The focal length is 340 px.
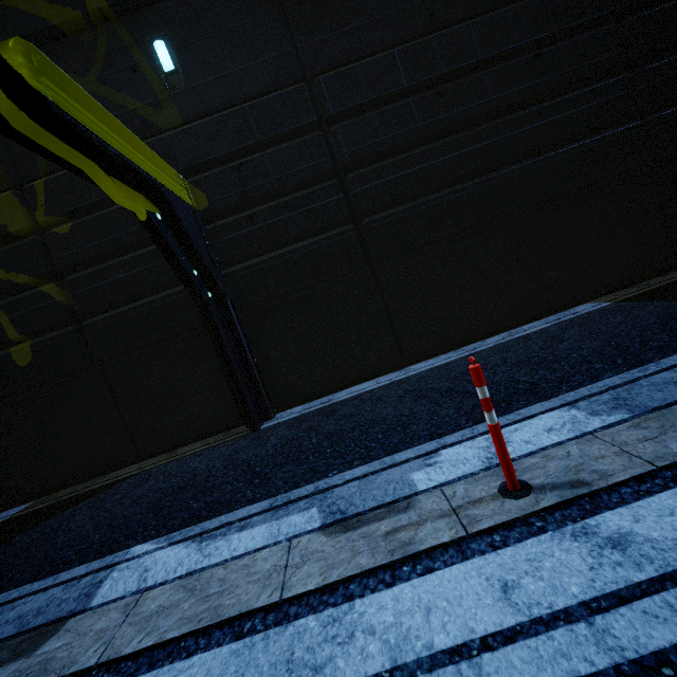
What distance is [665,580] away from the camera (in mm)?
1494

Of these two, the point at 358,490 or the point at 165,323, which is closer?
the point at 358,490

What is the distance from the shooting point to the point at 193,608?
7.61ft

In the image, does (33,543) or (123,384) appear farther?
(123,384)

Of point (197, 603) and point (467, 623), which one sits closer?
point (467, 623)

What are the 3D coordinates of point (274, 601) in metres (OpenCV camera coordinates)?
(-0.40, 1.66, 2.13)

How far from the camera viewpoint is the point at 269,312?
276 inches

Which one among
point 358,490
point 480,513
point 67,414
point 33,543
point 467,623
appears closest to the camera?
point 467,623

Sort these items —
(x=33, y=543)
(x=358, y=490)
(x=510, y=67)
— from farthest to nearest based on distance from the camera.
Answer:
1. (x=510, y=67)
2. (x=33, y=543)
3. (x=358, y=490)

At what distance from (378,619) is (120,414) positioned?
23.7 ft

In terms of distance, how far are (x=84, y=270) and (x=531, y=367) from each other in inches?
326

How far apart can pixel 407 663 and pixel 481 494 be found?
3.91 ft

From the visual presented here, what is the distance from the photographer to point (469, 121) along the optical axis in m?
6.61

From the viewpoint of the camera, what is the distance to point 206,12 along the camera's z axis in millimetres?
6520

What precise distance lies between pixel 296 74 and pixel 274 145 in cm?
141

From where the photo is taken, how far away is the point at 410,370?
6586 millimetres

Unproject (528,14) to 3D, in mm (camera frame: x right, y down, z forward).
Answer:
(3602, -6151, 6422)

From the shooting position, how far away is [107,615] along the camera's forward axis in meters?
2.57

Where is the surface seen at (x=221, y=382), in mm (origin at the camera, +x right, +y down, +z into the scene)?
(-2458, 923, 7117)

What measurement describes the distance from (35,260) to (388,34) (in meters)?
8.21

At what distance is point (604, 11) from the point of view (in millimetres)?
6438

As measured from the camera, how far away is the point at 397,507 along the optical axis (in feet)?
8.57

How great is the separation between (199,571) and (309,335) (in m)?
4.75
